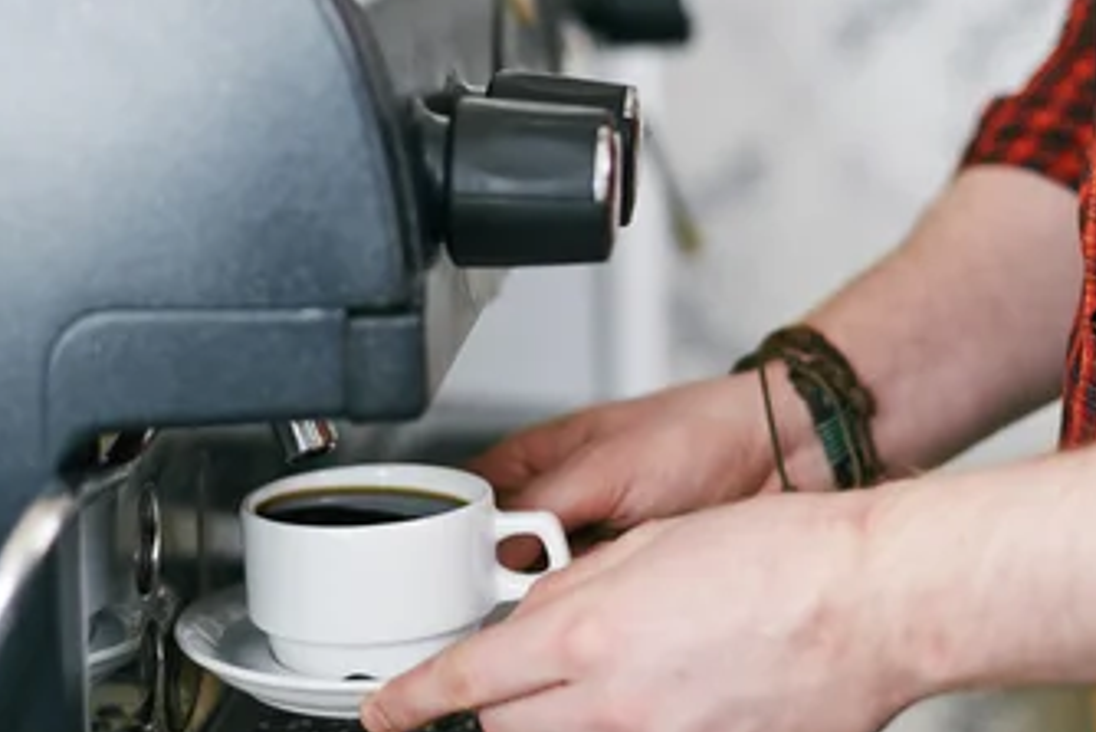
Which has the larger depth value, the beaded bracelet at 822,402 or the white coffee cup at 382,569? The beaded bracelet
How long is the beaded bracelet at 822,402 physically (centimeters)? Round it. Roughly 7 centimeters
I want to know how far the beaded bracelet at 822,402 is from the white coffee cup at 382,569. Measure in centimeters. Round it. Roughly 32 centimeters
